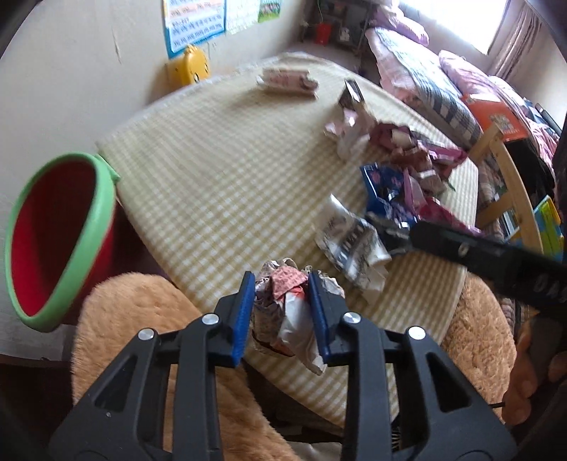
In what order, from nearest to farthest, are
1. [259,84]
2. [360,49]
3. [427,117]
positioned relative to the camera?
[259,84], [427,117], [360,49]

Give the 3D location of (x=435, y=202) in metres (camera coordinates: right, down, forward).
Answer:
(0.176, -0.025, 0.206)

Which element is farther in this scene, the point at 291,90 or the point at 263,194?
the point at 291,90

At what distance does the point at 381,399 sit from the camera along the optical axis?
0.039 meters

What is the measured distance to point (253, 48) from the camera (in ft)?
3.347

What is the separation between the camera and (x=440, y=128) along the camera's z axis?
45.9cm

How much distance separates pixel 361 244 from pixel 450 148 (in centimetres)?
22.7

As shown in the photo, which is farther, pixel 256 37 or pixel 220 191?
pixel 256 37

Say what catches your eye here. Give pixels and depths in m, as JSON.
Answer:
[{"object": "checked table", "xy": [213, 170], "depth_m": 0.230}, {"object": "tan plush seat", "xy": [142, 319], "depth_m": 0.115}, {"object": "bed", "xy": [425, 71], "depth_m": 0.523}]

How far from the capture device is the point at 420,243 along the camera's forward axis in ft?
0.333

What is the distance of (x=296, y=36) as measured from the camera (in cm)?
164.2

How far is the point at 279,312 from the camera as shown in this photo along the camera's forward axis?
0.328ft

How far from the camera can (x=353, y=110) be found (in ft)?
0.922

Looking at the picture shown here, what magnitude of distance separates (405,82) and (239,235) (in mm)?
605

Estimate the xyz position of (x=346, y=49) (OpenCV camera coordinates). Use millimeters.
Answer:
(711, -1957, 1791)

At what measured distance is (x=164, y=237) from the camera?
0.613ft

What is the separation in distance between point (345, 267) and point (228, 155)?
0.583 feet

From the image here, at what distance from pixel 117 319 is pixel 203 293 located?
0.079m
